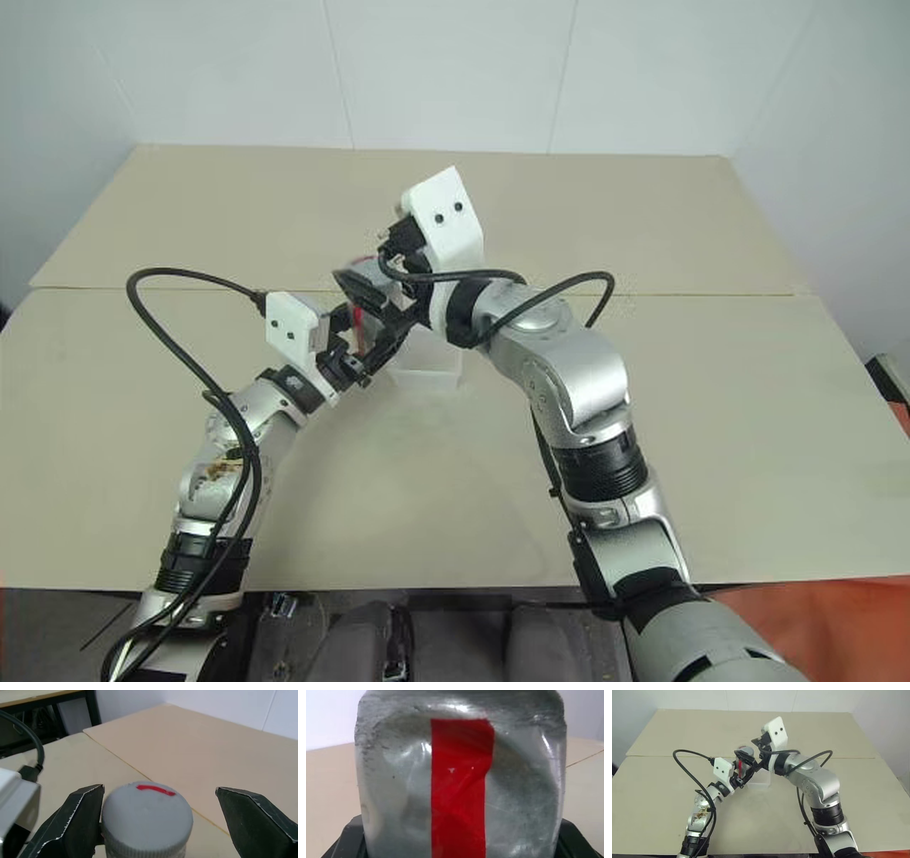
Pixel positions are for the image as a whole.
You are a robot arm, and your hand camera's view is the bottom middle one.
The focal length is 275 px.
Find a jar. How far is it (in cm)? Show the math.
Location: (460, 822)
Endpoints: (361, 799), (562, 800)
Apparent size = √((562 − 361)² + (800 − 799)²) = 201 px
True size ≈ 4.6 cm
Depth = focal length × true size ÷ apparent size = 275 × 4.6 ÷ 201 = 6.3 cm
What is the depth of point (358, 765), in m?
0.064
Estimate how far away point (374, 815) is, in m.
0.062
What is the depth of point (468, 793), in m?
0.057
